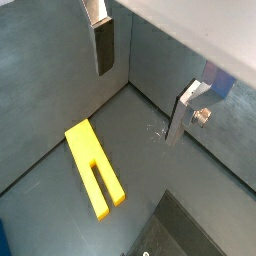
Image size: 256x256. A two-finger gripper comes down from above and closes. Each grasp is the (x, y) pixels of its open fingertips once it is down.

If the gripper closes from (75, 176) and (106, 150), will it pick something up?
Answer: Yes

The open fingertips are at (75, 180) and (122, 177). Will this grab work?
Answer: Yes

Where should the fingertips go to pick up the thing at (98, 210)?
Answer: [[75, 178], [109, 153]]

